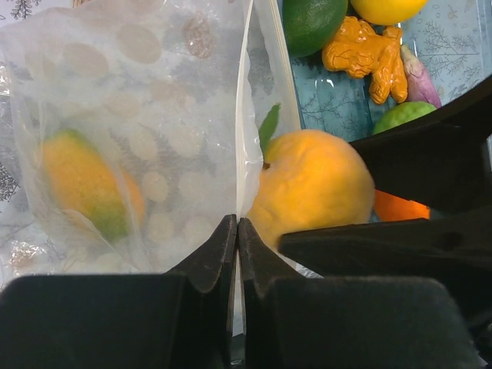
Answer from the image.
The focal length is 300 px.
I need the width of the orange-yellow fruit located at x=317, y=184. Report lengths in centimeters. About 6.2 centimeters
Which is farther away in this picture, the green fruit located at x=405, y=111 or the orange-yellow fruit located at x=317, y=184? The green fruit
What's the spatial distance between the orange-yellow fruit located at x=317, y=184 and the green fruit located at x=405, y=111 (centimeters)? About 23.5 centimeters
